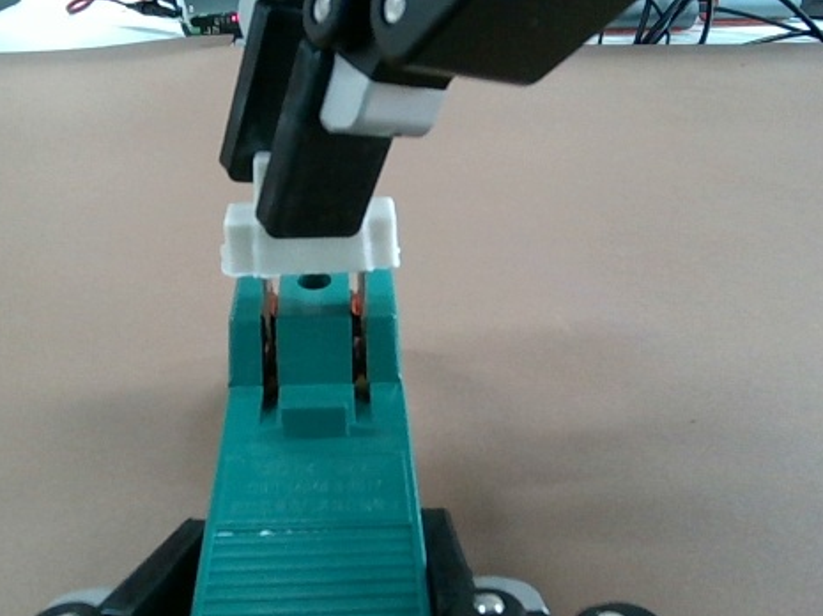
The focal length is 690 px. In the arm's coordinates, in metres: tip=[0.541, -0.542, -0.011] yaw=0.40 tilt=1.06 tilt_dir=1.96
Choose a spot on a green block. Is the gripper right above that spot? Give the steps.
Green block: pixel (312, 565)
Where the gripper would land: (314, 548)
Offset right in the image ~ 0.002 m
Offset up in the image ~ -0.029 m
Image right, in the arm's axes = (cos(yaw), sin(yaw)) = (cos(0.40), sin(0.40)) = (0.921, 0.389)
Image up, in the arm's axes = (-sin(yaw), cos(yaw)) = (-0.389, 0.921)
Move = offset right * image right + offset up * image up = 0.002 * (0.921, 0.389) + (-0.029) * (-0.389, 0.921) = (0.013, -0.026) m
Goal = tip + move = (0.541, -0.542) + (0.013, -0.026) = (0.554, -0.568) m
Distance to move = sqrt(0.013**2 + (-0.026)**2) = 0.029 m
Lined up (within 0.02 m)? 0.029 >= 0.02, so no
